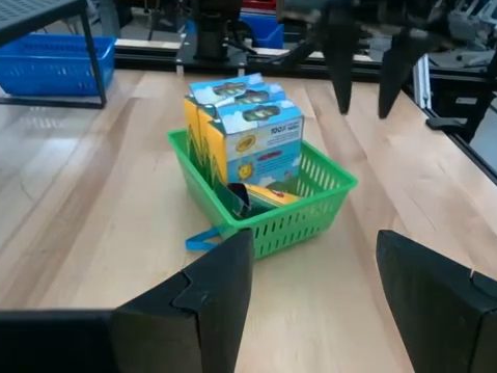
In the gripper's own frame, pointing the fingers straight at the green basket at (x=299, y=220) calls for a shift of 0.1 centimetres to the left and 5.8 centimetres down.
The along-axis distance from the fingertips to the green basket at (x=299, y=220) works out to 14.3 centimetres.
